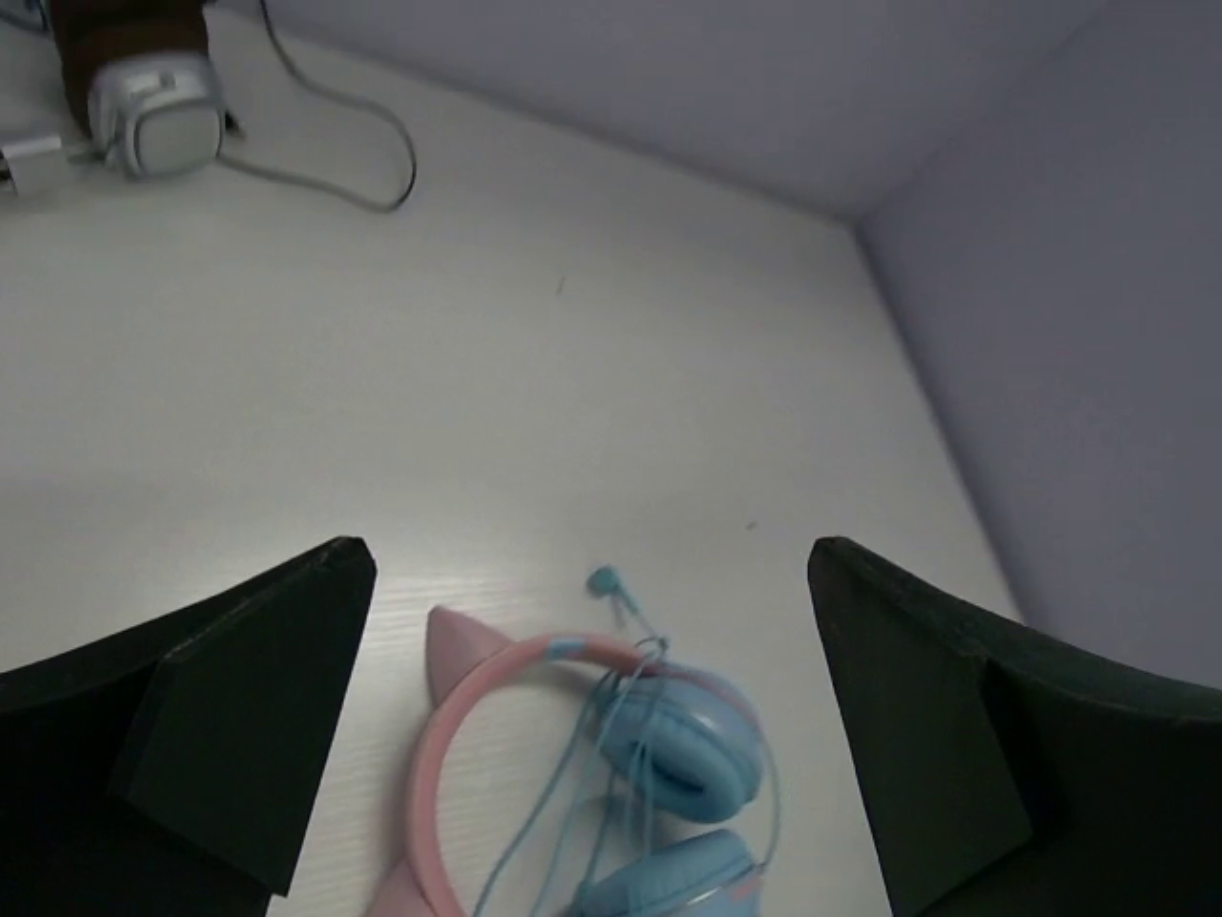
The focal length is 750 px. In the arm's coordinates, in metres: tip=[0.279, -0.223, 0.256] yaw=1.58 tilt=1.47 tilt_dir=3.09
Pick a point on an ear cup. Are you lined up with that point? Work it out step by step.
Ear cup: at (701, 740)
Going straight down, the gripper lands at: (307, 768)
Offset right in the picture ≈ 0.174 m
Offset up in the picture ≈ 0.019 m
Picture right, in the arm's axes = (cos(yaw), sin(yaw)) = (cos(1.58), sin(1.58)) = (-0.009, 1.000)
Picture up, in the arm's axes = (-sin(yaw), cos(yaw)) = (-1.000, -0.009)
Move = offset right × picture right + offset up × picture up = 0.174 × (-0.009, 1.000) + 0.019 × (-1.000, -0.009) = (-0.021, 0.174) m
New position = tip + move = (0.279, -0.223) + (-0.021, 0.174) = (0.258, -0.049) m
Distance to move = √((-0.021)² + 0.174²) = 0.175 m
Lined up (within 0.02 m)? 0.175 ≥ 0.02, so no
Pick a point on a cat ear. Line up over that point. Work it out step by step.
Cat ear: at (461, 640)
Going straight down, the gripper lands at: (307, 768)
Offset right in the picture ≈ 0.066 m
Offset up in the picture ≈ 0.071 m
Picture right, in the arm's axes = (cos(yaw), sin(yaw)) = (cos(1.58), sin(1.58)) = (-0.009, 1.000)
Picture up, in the arm's axes = (-sin(yaw), cos(yaw)) = (-1.000, -0.009)
Move = offset right × picture right + offset up × picture up = 0.066 × (-0.009, 1.000) + 0.071 × (-1.000, -0.009) = (-0.072, 0.065) m
New position = tip + move = (0.279, -0.223) + (-0.072, 0.065) = (0.207, -0.158) m
Distance to move = √((-0.072)² + 0.065²) = 0.097 m
Lined up to begin with (within 0.02 m)? 0.097 ≥ 0.02, so no
